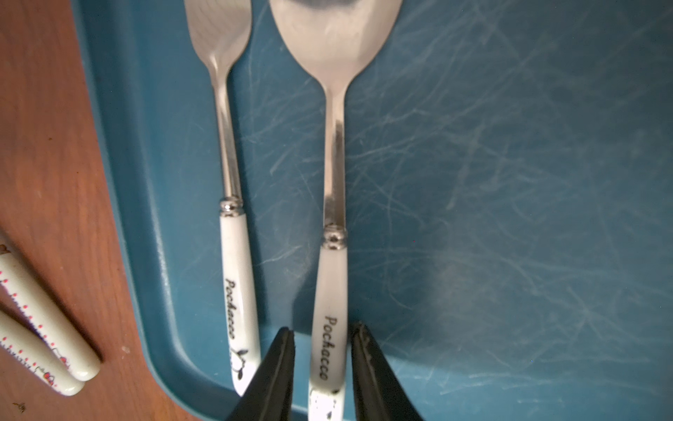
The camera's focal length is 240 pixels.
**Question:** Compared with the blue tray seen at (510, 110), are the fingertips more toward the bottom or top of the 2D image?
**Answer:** bottom

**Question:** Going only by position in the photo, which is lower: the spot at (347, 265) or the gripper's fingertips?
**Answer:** the gripper's fingertips

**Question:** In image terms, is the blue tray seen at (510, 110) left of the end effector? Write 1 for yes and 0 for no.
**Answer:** 0

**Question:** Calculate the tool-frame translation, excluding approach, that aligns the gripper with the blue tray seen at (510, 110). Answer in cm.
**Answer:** right 5.4, up 8.0

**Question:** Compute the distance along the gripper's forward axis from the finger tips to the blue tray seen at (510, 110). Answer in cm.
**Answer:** 1.2

